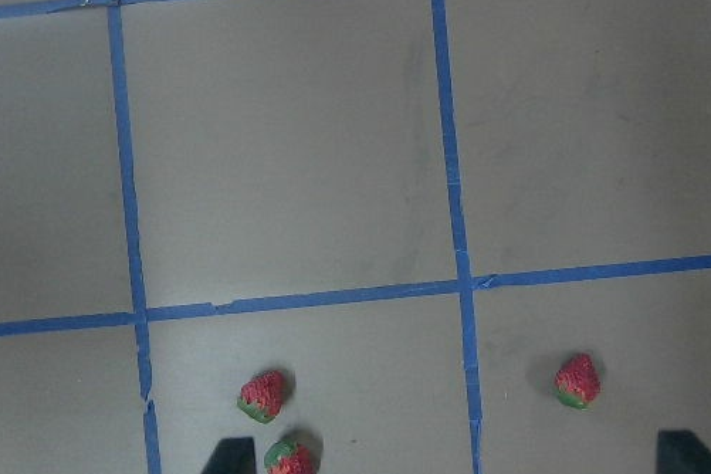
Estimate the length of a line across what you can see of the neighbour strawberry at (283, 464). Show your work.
Real size ≈ 3.5 cm
Edges: (264, 464), (314, 464)
Apparent size = 314 − 264 = 50 px
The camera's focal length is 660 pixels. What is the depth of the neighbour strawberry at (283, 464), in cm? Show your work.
Distance = focal length × real size / apparent size = 660 × 3.5 / 50 = 46.2 cm
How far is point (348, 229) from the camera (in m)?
0.491
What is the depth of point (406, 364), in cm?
49.2
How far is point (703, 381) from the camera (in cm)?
49.1
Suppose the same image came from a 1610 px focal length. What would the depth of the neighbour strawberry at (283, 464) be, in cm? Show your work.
Distance = focal length × real size / apparent size = 1610 × 3.5 / 50 = 112.7 cm
